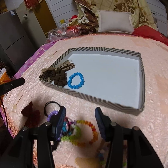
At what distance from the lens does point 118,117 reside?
0.153m

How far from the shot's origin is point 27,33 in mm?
1143

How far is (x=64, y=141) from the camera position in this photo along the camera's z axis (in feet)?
0.465

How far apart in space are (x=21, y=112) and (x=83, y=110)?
0.751ft

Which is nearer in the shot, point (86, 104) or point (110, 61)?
point (86, 104)

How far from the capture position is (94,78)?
0.799 feet

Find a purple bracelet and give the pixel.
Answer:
[49,116]

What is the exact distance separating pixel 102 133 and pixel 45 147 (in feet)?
0.200

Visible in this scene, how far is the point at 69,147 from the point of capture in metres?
0.132

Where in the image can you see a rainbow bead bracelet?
(90, 133)

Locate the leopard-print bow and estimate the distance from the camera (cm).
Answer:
(56, 75), 27.0 cm

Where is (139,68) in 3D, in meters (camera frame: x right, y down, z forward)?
(0.192, -0.056, 0.223)

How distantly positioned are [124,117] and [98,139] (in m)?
0.074

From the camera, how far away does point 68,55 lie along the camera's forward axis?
0.372m

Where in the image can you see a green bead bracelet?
[73,137]

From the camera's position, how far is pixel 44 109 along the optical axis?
213 millimetres

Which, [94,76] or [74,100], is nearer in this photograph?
[74,100]

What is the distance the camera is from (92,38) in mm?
523

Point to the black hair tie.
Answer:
[50, 106]

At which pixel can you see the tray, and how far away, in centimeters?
(96, 100), 16.7 centimeters

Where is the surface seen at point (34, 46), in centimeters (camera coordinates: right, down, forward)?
(-109.4, -86.0, 138.2)

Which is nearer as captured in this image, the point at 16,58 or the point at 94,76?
the point at 94,76

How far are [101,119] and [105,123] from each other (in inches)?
0.39
